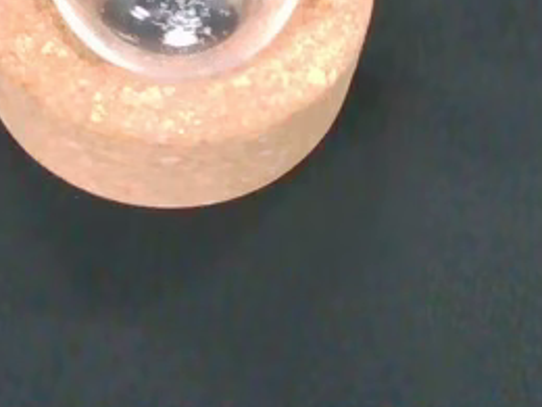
Q1. The spot at (353,188) is how far from the camera?
A1. The depth is 25.8 cm.

Q2. From where this photo was taken, how far away is the spot at (530,241)?
A2. It's 25.8 cm away.

Q3. Kindly provide the distance between the spot at (530,241) and the spot at (286,21).
A3. Around 6.8 cm, point to point.

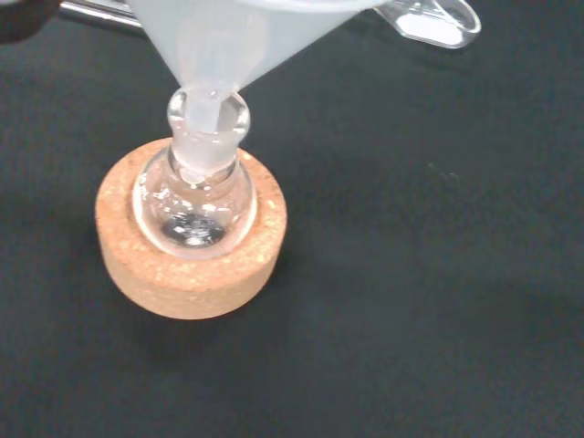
Q4. The flask @ (193,203) is how far from the camera?
A4. The depth is 21.6 cm.

Q5. From where this photo was taken, how far away is the spot at (226,210)?
A5. It's 22.2 cm away.

Q6. Kindly provide the distance between the spot at (526,283) and the flask @ (193,203).
A6. Around 17.4 cm, point to point.

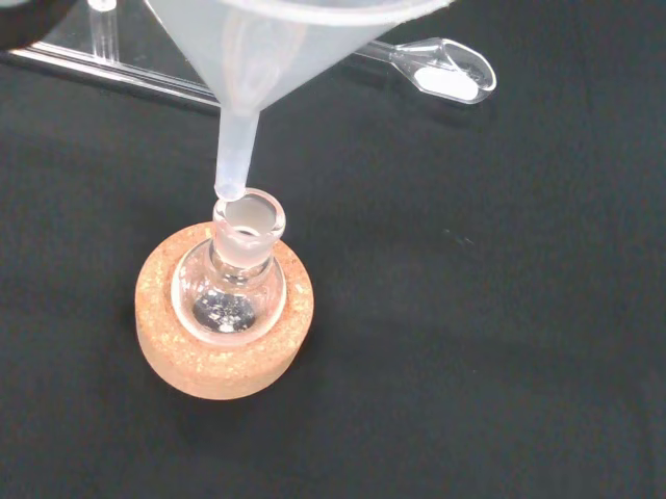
Q7. The spot at (602,371) is how far from the camera?
A7. The depth is 34.7 cm.

Q8. From where this photo was taken, how far away is the spot at (539,142)?
A8. It's 42.6 cm away.

Q9. Kindly provide the distance between the spot at (187,134) and the spot at (539,142).
A9. Around 22.9 cm, point to point.

